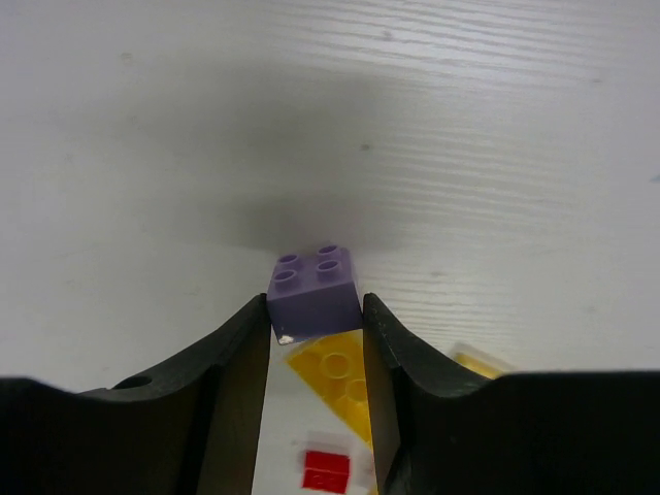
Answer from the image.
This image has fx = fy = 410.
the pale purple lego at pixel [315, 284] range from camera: 14.1cm
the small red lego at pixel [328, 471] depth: 20.8cm
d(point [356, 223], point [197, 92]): 7.7cm
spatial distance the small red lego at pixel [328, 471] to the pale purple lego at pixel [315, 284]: 12.2cm
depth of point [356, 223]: 16.4cm
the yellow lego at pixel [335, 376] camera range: 16.5cm
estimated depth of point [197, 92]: 14.8cm
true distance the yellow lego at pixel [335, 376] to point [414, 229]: 6.7cm
